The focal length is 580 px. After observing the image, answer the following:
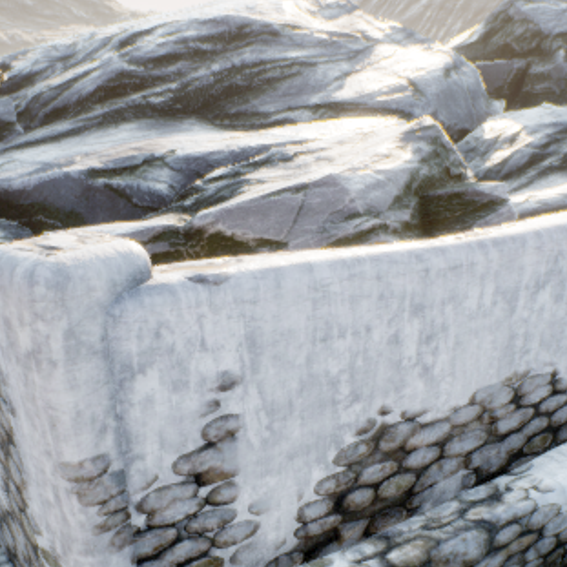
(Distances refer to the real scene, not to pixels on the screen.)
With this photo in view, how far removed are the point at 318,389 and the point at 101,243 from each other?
1.67 m

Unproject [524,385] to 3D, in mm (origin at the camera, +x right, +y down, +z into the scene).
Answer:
(1960, 863, 4920)

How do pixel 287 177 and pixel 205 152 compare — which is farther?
pixel 205 152

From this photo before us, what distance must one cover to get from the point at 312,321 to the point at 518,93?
21348mm

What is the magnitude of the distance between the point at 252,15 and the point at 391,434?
58.3 feet

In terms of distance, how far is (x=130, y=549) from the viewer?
3.31 metres

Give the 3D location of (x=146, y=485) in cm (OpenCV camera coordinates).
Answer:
(-81, 119, 327)

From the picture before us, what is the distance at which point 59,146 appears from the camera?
14.4 meters

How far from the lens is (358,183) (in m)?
7.83

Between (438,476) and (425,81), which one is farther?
(425,81)

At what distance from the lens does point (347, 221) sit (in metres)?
7.54

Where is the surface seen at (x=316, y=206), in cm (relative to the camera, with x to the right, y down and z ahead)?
(39, -94, 764)

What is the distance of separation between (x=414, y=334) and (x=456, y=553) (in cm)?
167

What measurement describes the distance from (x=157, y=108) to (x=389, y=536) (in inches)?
561

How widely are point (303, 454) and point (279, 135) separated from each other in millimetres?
10471

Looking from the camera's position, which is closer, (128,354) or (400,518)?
(128,354)

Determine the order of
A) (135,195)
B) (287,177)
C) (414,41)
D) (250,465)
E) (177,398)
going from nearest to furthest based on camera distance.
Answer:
(177,398), (250,465), (287,177), (135,195), (414,41)

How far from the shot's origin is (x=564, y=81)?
20453 millimetres

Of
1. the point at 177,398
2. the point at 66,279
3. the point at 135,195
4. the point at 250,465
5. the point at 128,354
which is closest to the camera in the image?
the point at 66,279

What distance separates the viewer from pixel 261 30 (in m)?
18.4

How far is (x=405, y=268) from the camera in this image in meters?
3.92

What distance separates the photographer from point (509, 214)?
909 centimetres

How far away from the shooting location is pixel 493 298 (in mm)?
4437
